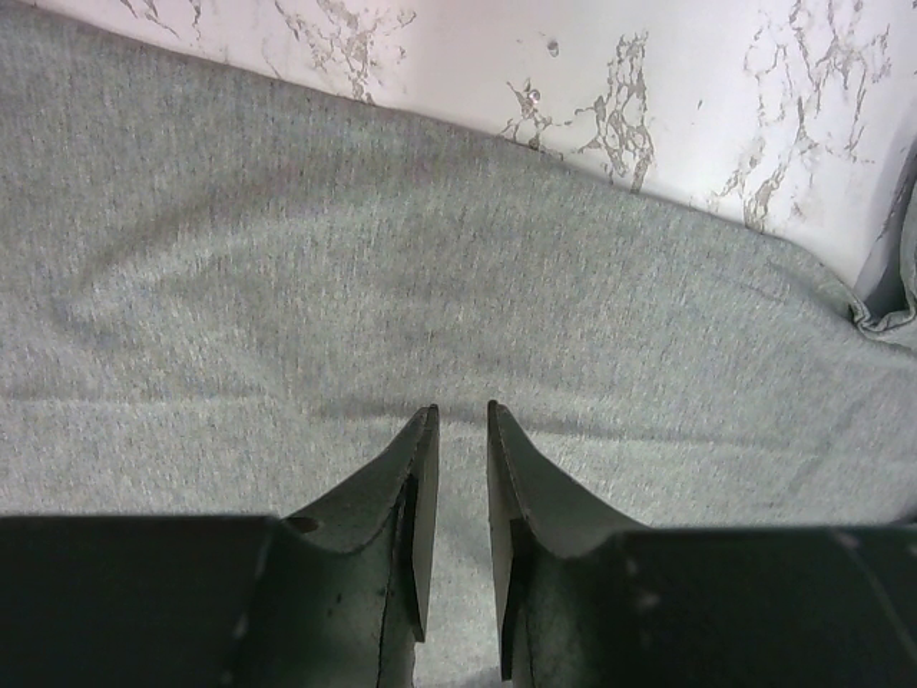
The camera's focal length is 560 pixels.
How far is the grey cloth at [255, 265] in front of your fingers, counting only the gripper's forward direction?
8.1 cm
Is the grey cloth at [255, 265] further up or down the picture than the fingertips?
Up
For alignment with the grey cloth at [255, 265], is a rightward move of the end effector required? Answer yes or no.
No
